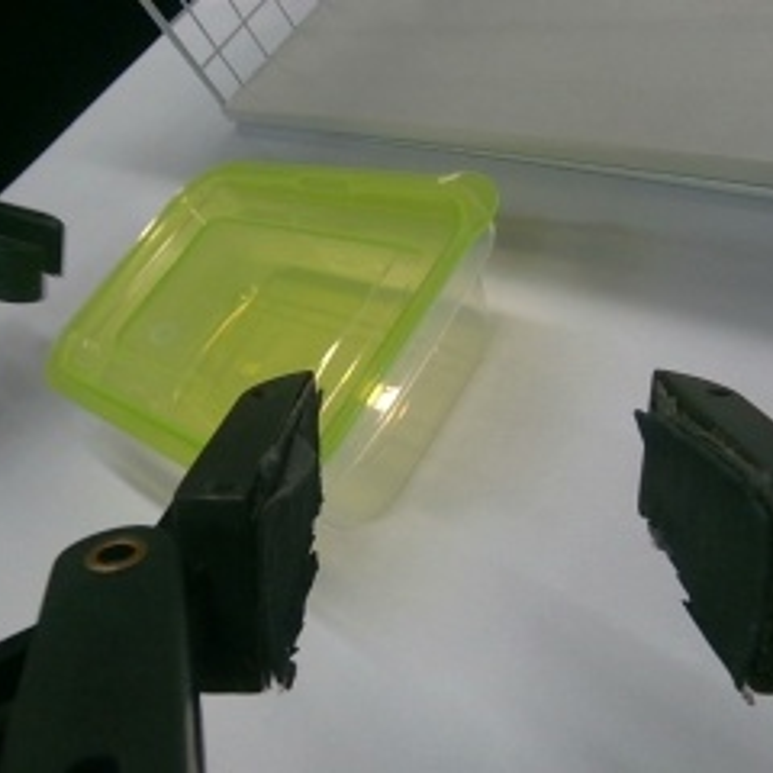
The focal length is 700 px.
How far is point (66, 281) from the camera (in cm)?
39.0
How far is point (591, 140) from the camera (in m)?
0.24
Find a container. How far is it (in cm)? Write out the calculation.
Position in the image: (304, 265)
Edge pixels: (68, 322), (476, 353)
Apparent size = sqrt((476 - 68)**2 + (353 - 322)**2) = 409 px
Real size ~ 15.2 cm
Distance = focal length * real size / apparent size = 700 * 15.2 / 409 = 26.0 cm
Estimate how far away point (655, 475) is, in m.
0.10
